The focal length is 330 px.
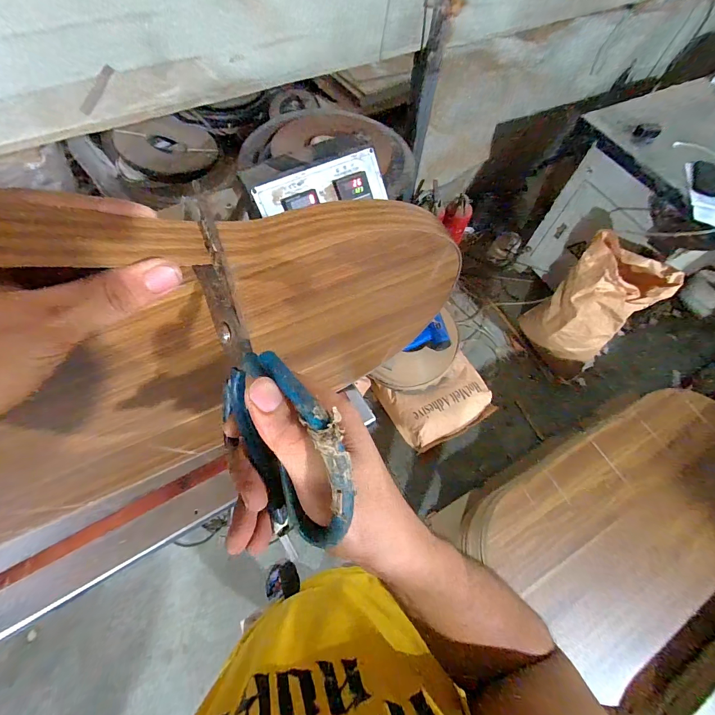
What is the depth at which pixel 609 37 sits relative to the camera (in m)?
1.41

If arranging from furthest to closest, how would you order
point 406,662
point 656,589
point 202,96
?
point 656,589, point 202,96, point 406,662

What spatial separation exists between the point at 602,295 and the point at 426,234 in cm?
129.9

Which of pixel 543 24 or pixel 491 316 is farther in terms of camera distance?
pixel 491 316

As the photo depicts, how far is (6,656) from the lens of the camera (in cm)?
112.6

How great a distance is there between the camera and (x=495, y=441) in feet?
5.46

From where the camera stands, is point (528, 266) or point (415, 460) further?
point (528, 266)

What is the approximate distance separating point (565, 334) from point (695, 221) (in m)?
0.58

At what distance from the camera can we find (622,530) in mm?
1153

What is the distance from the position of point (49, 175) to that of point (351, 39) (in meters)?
1.21

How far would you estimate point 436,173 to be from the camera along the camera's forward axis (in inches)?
67.15

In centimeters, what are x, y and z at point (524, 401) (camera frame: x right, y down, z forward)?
(86.6, 22.6, 173.4)

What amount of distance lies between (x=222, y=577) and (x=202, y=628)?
16.9 centimetres

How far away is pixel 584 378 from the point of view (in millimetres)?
1729

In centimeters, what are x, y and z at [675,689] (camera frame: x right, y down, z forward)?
(86.5, 90.1, 90.6)

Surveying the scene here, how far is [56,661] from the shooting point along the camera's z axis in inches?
45.10

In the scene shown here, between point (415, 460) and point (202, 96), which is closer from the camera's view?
point (202, 96)

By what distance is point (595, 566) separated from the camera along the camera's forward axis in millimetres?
1287

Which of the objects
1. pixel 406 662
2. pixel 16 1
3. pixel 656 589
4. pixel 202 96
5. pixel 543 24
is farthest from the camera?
pixel 543 24

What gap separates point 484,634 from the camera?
26.4 cm

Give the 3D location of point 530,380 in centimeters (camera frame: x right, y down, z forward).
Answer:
(91.8, 12.4, 177.3)

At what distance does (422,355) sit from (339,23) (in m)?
1.11

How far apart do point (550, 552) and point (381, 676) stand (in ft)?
3.35
